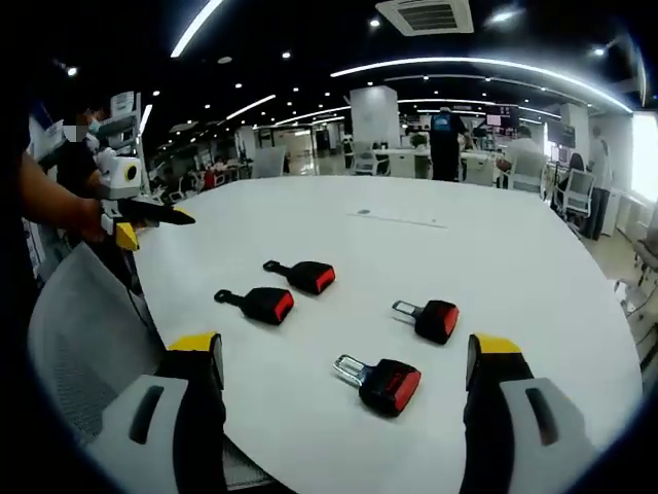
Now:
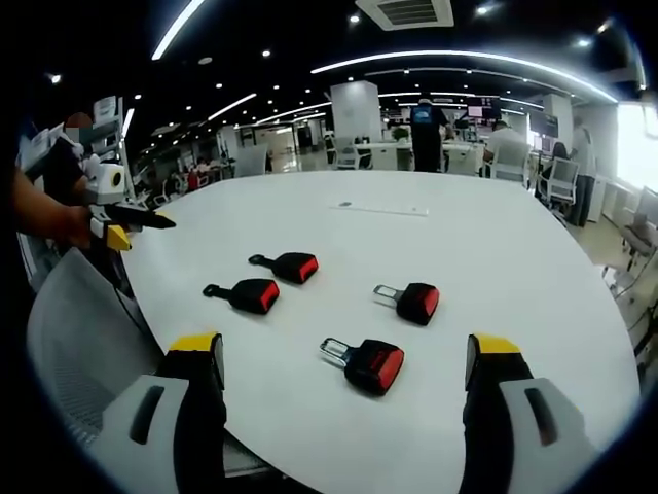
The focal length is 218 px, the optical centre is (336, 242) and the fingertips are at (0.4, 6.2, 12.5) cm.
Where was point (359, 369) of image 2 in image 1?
[375, 390]
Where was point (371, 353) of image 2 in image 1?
[388, 374]
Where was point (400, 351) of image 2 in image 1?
[417, 372]
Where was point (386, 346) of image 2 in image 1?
[403, 367]
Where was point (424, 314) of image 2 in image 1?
[443, 333]
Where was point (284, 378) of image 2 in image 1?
[296, 393]
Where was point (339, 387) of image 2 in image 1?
[351, 405]
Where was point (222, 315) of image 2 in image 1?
[234, 323]
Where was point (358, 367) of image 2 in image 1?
[373, 388]
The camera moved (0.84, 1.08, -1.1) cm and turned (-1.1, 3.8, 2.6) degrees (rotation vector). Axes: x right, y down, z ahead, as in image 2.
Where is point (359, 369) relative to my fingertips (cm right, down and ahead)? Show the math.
In image 1: (375, 390)
Lens distortion: too large to triangulate
Depth by eye ≈ 18.1 cm
Right of the camera ≈ 2.2 cm
Down from the camera ≈ 12.1 cm
From the fingertips = (right, down, depth) − fingertips = (2.2, 12.1, 18.1) − (0.4, 6.2, 12.5) = (1.8, 5.9, 5.6) cm
Between the fingers? no
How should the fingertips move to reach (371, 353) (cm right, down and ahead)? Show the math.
In image 1: (388, 374)
Lens distortion: too large to triangulate
Depth by eye ≈ 19.3 cm
Right of the camera ≈ 3.5 cm
Down from the camera ≈ 11.0 cm
From the fingertips = (right, down, depth) − fingertips = (3.5, 11.0, 19.3) − (0.4, 6.2, 12.5) = (3.1, 4.8, 6.8) cm
Between the fingers? no
